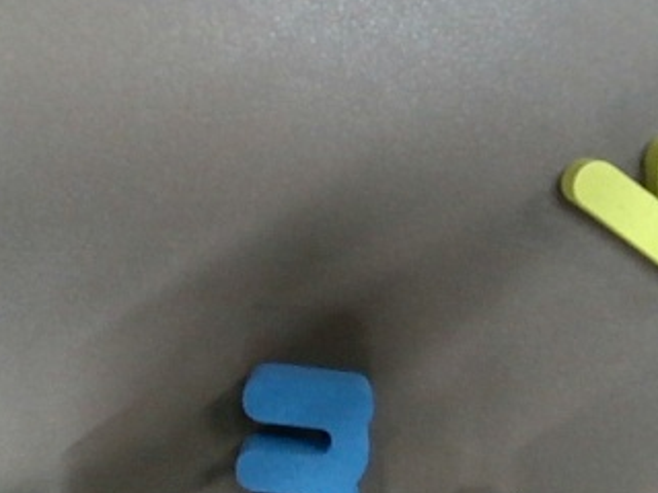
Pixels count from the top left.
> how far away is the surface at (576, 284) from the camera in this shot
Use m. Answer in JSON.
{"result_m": 0.148}
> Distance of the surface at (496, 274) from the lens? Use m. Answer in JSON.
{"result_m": 0.147}
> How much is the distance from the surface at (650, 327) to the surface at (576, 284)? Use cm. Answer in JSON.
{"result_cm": 1.7}
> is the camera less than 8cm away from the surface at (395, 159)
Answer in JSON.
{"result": false}
